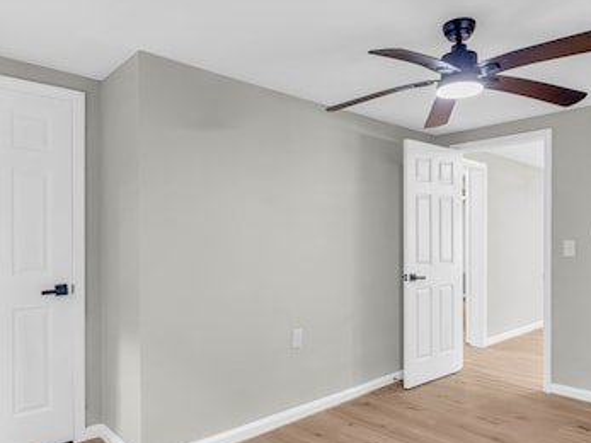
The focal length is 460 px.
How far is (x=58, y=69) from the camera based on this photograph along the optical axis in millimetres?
2887

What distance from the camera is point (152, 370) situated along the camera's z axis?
2559 mm

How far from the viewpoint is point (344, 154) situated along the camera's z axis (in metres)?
3.71

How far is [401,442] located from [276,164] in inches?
78.7

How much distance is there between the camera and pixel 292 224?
3300 mm

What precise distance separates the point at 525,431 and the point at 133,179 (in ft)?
9.67

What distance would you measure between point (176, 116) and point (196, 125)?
136mm

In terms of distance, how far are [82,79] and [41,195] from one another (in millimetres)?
783

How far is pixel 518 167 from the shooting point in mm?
6058

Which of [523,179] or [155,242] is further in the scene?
[523,179]

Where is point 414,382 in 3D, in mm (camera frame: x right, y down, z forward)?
(1031, 1392, 3855)

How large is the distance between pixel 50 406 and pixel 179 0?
94.6 inches

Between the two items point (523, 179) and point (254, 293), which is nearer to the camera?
point (254, 293)

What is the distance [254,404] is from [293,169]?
1638mm

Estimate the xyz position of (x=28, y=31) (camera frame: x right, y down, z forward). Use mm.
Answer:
(-1324, -936, 2395)

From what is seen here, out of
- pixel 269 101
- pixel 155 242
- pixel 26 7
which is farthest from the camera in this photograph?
pixel 269 101

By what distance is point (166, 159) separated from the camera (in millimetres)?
2673

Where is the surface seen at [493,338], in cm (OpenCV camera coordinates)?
(239, 142, 540)

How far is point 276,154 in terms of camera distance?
322 cm

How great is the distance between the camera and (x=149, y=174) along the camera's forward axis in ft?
8.56

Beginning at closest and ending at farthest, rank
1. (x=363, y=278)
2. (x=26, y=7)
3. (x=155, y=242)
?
(x=26, y=7), (x=155, y=242), (x=363, y=278)

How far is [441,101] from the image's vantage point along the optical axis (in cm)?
247

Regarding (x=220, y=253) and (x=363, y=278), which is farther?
(x=363, y=278)
